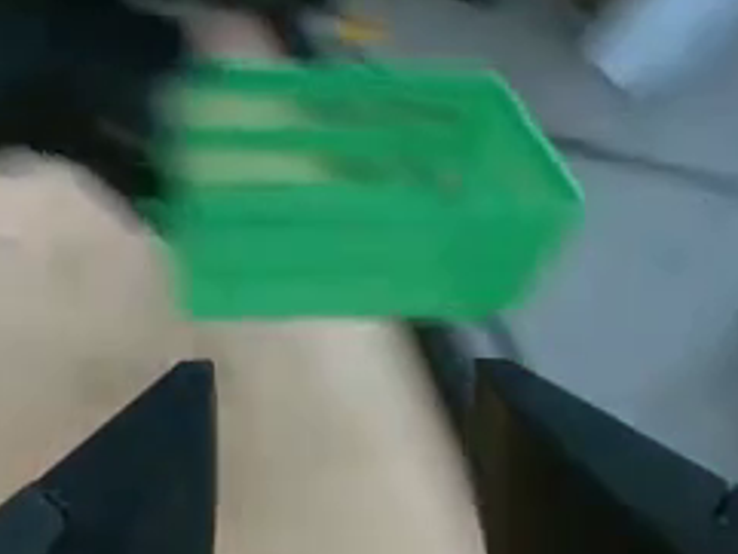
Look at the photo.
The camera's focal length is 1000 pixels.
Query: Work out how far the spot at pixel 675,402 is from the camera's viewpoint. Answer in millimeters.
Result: 2220 millimeters.
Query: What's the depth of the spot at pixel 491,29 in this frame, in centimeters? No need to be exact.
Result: 307 centimeters.
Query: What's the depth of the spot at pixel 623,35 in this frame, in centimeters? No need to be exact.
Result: 323 centimeters.
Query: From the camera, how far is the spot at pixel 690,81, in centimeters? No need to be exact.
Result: 364 centimeters.
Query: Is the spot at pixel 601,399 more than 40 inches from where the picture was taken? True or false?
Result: True.
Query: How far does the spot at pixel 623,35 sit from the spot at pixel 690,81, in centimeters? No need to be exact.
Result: 54 centimeters.
